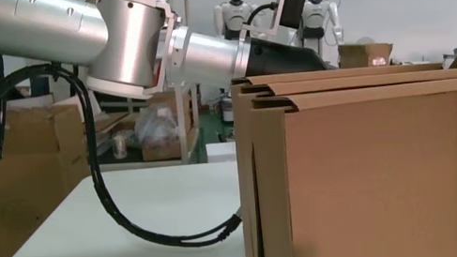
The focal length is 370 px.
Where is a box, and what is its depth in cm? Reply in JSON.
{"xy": [365, 55], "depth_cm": 263.4}
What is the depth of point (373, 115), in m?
0.23
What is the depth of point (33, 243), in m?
0.54
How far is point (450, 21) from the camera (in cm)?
405.0
